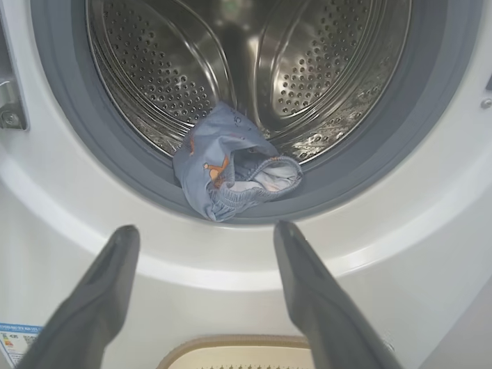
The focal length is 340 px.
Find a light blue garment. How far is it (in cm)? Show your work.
Location: (233, 173)
Edges: (187, 134), (264, 201)
Span in pixels = √((264 − 187)² + (201 − 134)²) = 102 px
Real span ≈ 10.5 cm
Depth = focal length × real span ÷ span in pixels = 340 × 10.5 ÷ 102 = 35.0 cm
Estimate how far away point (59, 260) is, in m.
0.364
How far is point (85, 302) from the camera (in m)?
0.075
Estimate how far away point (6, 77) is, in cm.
26.7
